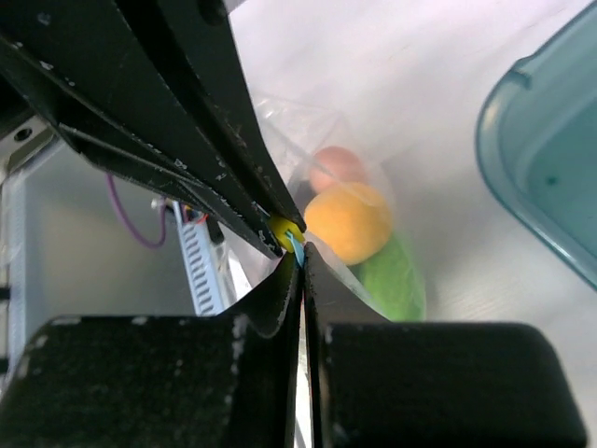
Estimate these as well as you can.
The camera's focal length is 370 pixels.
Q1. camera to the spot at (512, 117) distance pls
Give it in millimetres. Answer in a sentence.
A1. The spot at (512, 117) lies at roughly 275 millimetres from the camera.

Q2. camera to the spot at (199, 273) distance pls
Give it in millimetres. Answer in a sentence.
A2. The spot at (199, 273) lies at roughly 454 millimetres from the camera.

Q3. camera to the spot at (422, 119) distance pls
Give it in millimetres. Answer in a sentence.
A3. The spot at (422, 119) lies at roughly 380 millimetres from the camera.

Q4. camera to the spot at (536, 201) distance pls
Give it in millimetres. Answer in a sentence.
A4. The spot at (536, 201) lies at roughly 308 millimetres from the camera.

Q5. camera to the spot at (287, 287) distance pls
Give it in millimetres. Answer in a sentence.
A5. The spot at (287, 287) lies at roughly 109 millimetres from the camera.

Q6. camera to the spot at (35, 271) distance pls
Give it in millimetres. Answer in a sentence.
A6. The spot at (35, 271) lies at roughly 543 millimetres from the camera.

